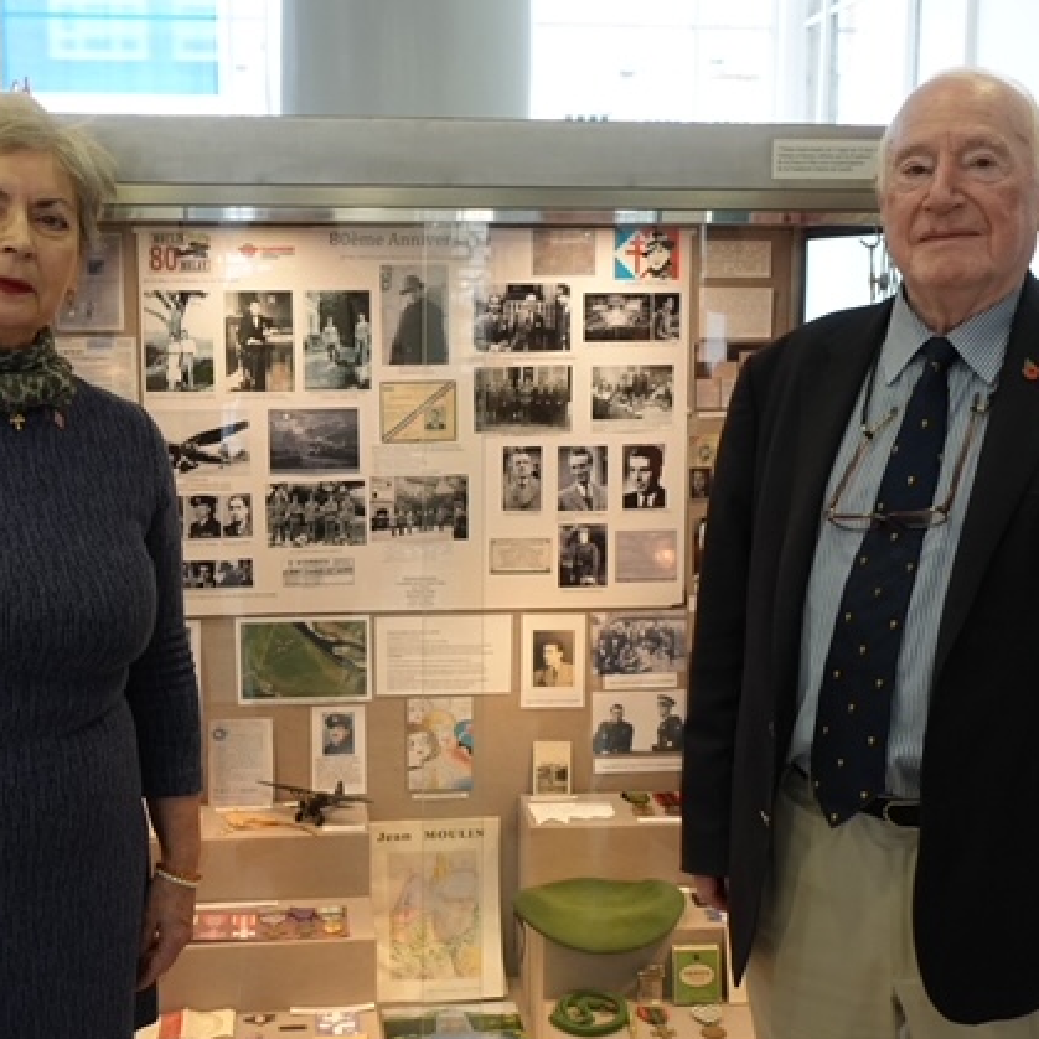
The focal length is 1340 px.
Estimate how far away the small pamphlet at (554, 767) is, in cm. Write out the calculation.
Endpoints: (551, 740), (551, 795)
True size ≈ 10.5 cm
Apparent size = 795 - 740 = 55 px
Depth = focal length · true size / apparent size = 1340 · 10.5 / 55 = 255.8 cm
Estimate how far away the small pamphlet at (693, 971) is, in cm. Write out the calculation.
Endpoints: (696, 943), (696, 1005)
True size ≈ 11.1 cm
Apparent size = 1005 - 943 = 62 px
Depth = focal length · true size / apparent size = 1340 · 11.1 / 62 = 239.9 cm
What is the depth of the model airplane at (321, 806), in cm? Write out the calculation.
Endpoints: (259, 782), (369, 801)
True size ≈ 20.7 cm
Apparent size = √((369 - 259)² + (801 - 782)²) = 112 px
Depth = focal length · true size / apparent size = 1340 · 20.7 / 112 = 247.7 cm
